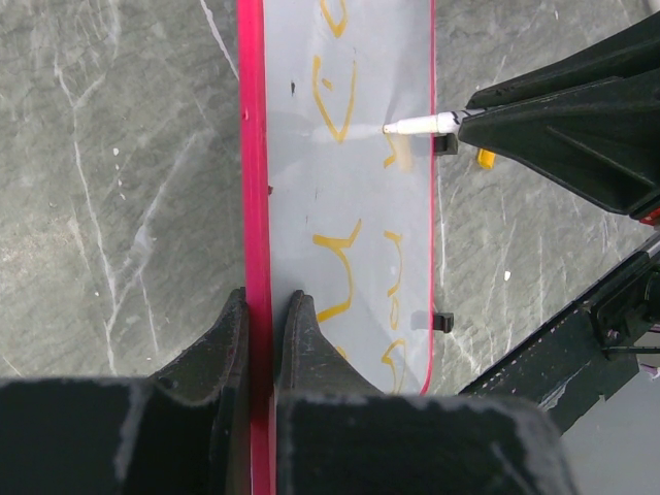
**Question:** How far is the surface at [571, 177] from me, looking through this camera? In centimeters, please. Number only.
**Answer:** 21

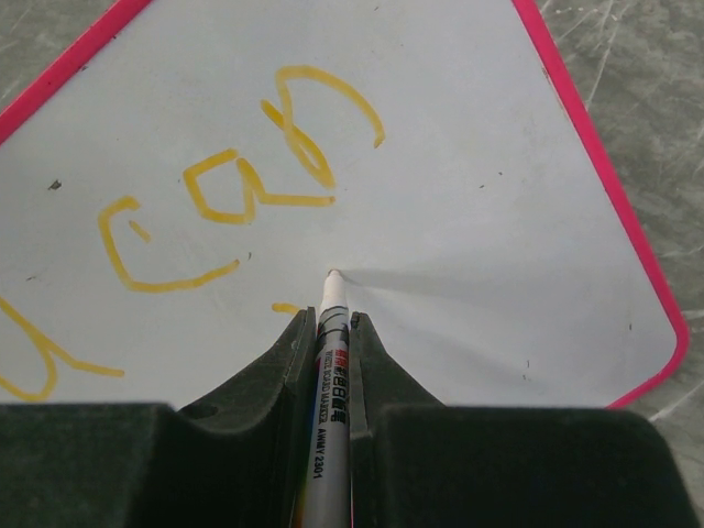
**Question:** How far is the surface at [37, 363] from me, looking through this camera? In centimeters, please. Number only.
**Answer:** 19

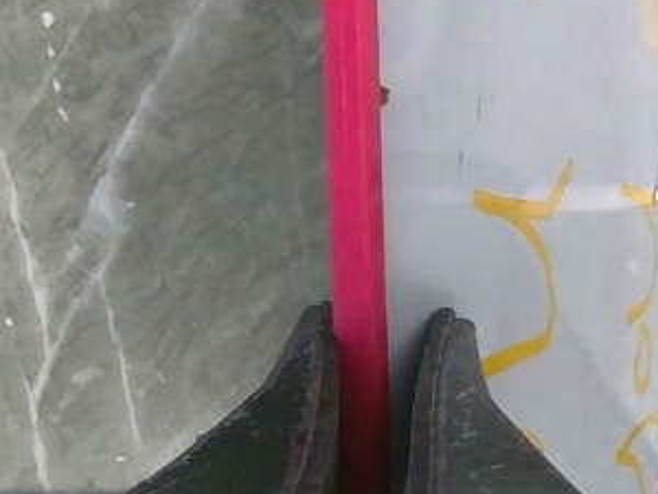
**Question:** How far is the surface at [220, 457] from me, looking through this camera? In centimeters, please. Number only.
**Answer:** 9

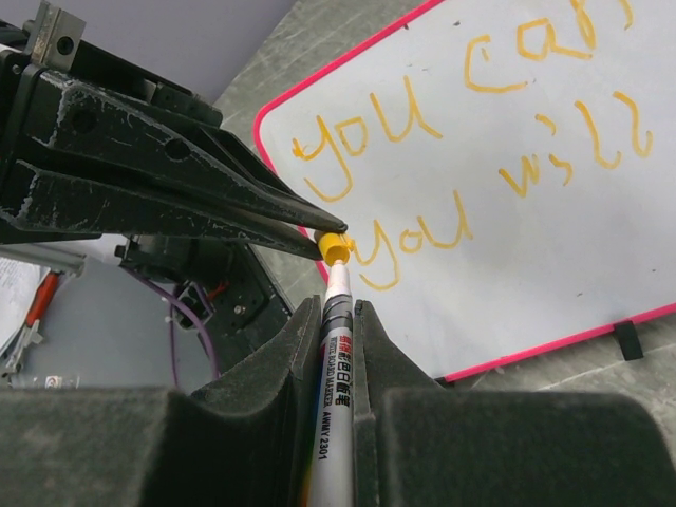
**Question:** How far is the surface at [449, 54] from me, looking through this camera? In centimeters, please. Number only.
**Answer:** 33

